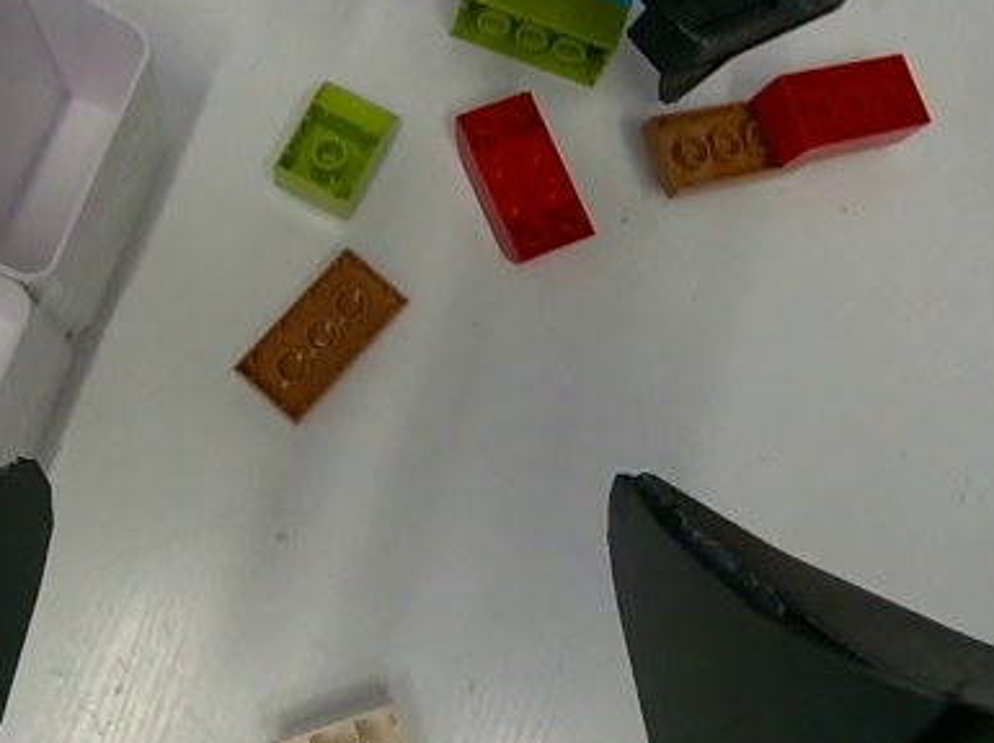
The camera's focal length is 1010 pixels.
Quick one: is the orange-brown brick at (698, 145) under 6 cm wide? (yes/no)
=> Yes
